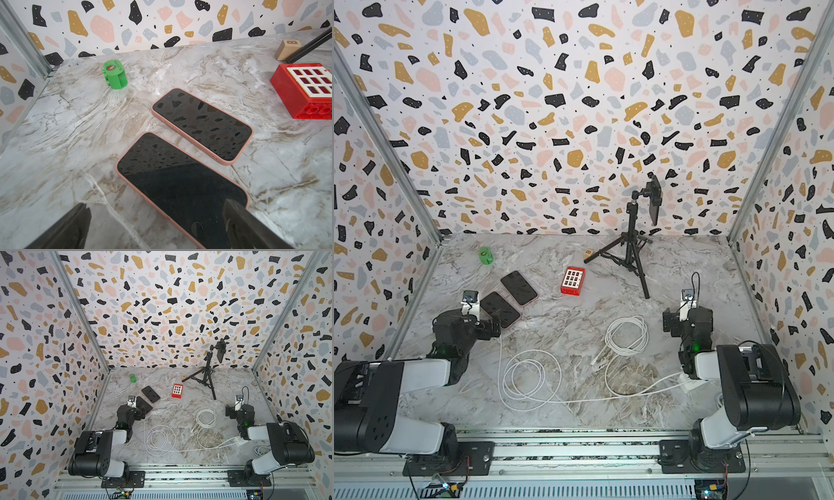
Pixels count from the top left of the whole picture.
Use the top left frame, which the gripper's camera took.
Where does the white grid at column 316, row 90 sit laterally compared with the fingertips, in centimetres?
23.3 cm right.

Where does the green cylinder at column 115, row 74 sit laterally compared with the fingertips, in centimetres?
8.0 cm left.

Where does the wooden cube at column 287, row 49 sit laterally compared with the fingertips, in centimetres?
27.8 cm right.

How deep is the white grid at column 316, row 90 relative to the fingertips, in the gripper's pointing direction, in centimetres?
14.3 cm.

